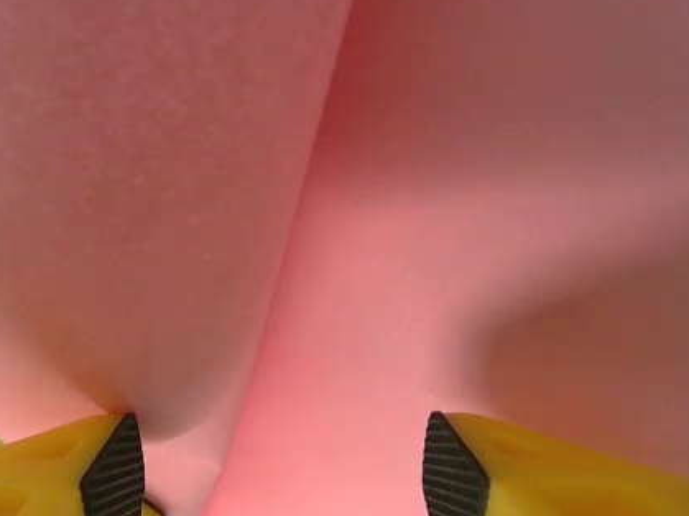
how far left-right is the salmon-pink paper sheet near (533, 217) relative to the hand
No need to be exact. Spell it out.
twenty-nine millimetres right

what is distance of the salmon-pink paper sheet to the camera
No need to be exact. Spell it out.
seventy-six millimetres

